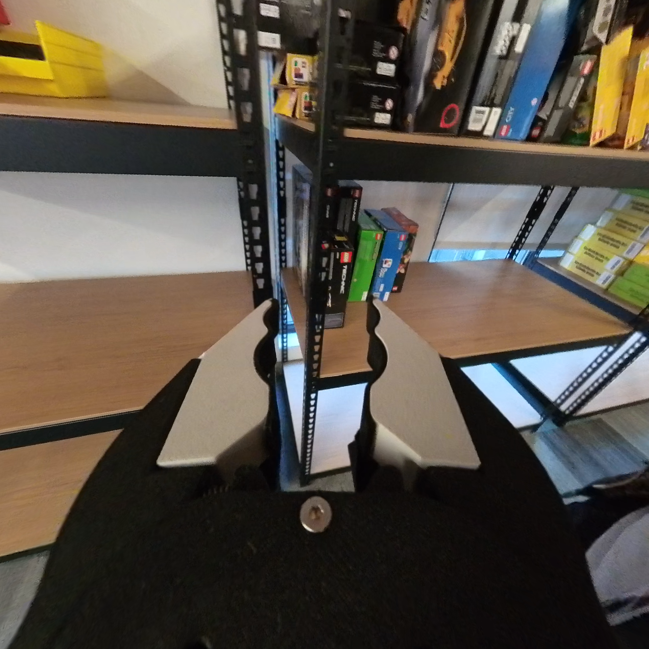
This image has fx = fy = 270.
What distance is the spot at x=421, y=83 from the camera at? ~42.0 cm
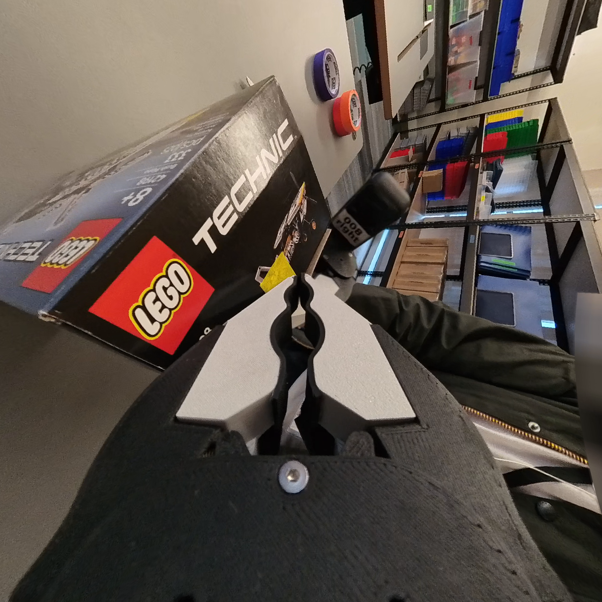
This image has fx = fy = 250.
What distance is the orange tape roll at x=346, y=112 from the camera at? ~67.9 cm
